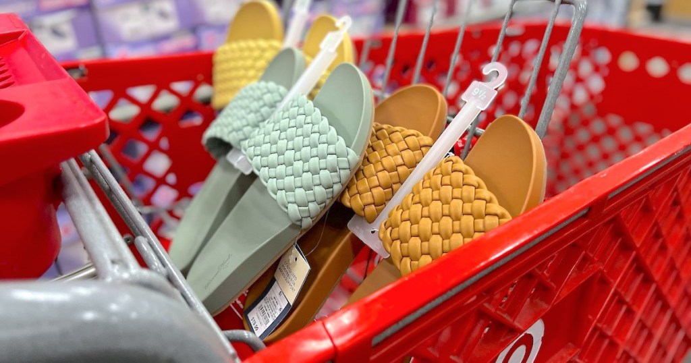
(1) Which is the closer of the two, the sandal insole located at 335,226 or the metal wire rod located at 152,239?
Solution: the metal wire rod
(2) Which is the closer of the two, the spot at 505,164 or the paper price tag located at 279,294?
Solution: the spot at 505,164
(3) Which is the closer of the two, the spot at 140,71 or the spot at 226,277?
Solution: the spot at 226,277
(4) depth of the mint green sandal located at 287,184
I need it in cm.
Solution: 56.0 cm
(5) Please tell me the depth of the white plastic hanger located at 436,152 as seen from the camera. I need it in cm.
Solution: 55.2 cm
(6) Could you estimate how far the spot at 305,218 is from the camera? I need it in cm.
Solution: 55.1 cm
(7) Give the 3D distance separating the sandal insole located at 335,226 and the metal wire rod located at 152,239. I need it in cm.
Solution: 18.5 cm
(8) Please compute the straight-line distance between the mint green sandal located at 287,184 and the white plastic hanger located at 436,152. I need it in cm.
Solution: 12.4 cm
